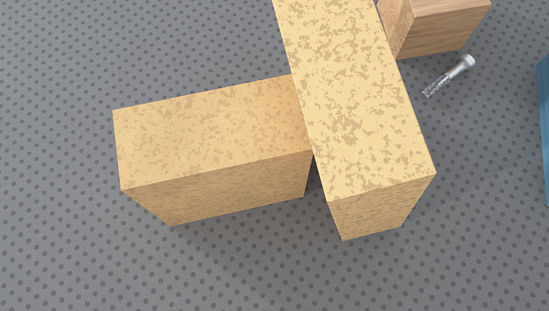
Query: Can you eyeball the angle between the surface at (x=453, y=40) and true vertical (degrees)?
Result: 0
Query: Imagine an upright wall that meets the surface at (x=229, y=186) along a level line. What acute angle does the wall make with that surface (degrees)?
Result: 0
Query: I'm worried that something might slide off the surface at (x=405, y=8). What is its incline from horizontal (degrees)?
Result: 90
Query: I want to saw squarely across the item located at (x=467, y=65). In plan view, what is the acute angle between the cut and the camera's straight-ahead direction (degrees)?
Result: 38
